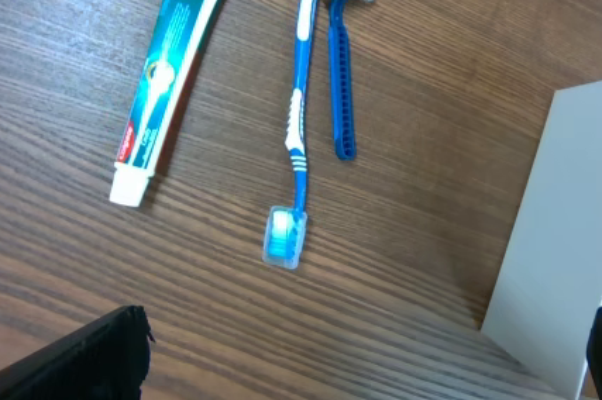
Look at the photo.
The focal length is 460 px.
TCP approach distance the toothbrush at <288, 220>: 16.7 cm.
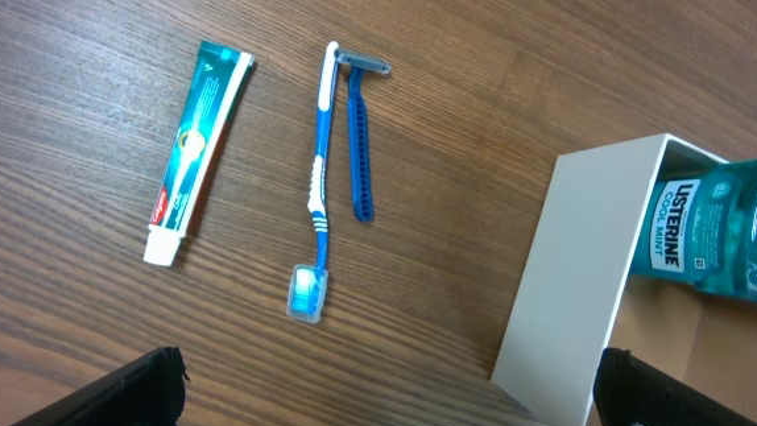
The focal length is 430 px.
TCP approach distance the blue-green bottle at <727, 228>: 12.7 cm.
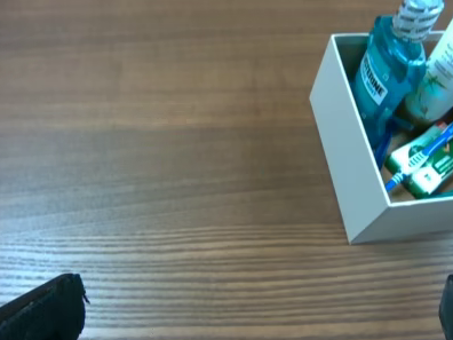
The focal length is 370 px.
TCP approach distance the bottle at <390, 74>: 26.0 cm.
